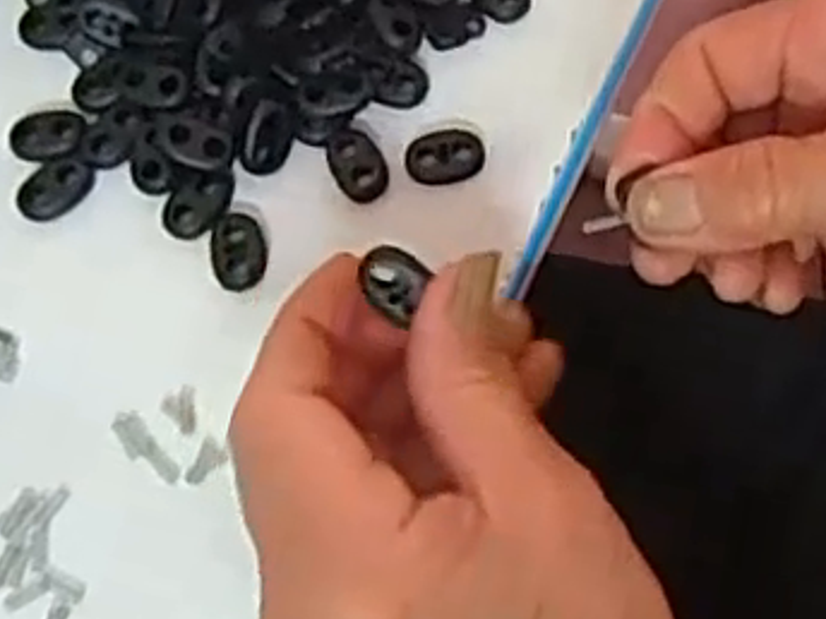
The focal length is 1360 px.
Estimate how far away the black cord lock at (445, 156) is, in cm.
37.7
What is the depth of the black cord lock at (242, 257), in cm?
36.9
